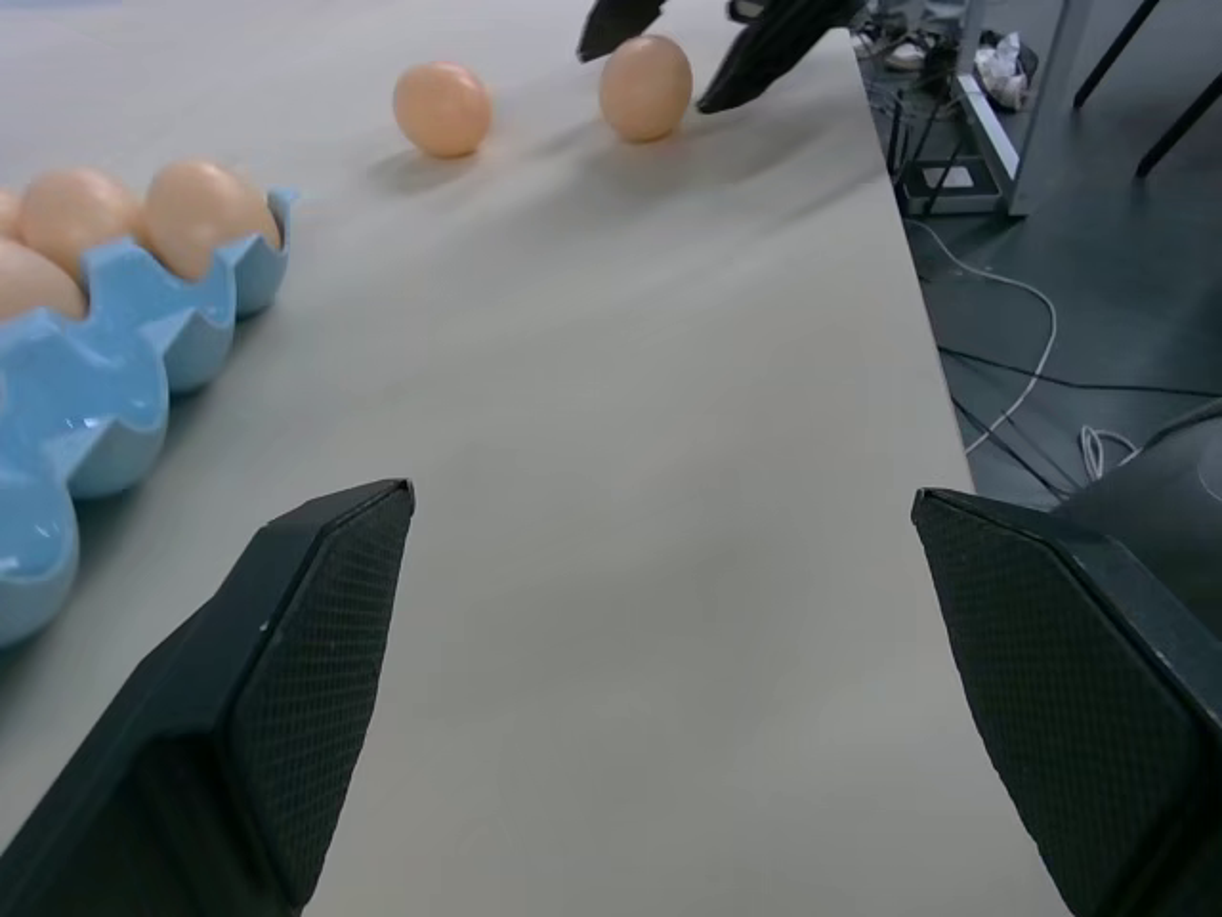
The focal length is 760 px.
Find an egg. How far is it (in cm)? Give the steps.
Location: (201, 209)
Edge pixels: (150, 235), (260, 191)
Apparent span = √((260 - 150)² + (235 - 191)²) = 118 px
True span ≈ 4.2 cm
Distance = focal length × true span / apparent span = 760 × 4.2 / 118 = 27.1 cm
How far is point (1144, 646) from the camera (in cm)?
6.1
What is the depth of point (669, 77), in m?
0.327
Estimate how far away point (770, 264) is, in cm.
27.2
